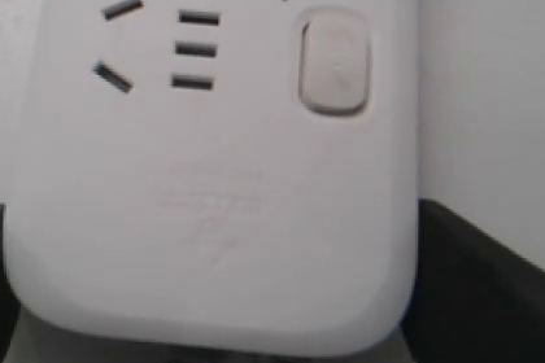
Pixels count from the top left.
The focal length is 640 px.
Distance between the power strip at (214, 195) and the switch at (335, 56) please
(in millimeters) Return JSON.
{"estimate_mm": 33}
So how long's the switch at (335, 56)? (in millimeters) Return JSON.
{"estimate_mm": 19}
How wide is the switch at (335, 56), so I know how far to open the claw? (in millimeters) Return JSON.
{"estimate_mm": 12}
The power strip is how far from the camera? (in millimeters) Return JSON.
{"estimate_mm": 105}
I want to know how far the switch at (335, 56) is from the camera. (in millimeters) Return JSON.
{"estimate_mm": 113}
